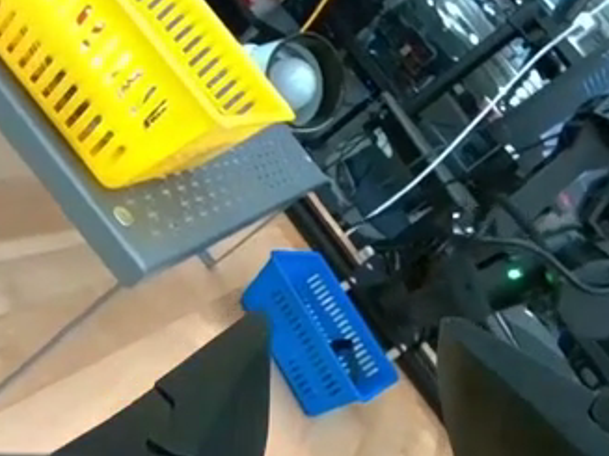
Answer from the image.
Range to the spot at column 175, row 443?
Its depth is about 61 mm.
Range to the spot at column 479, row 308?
Its depth is about 545 mm.
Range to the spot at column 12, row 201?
Its depth is about 394 mm.
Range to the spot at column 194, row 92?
Its depth is about 202 mm.
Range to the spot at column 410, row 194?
Its depth is about 1208 mm.
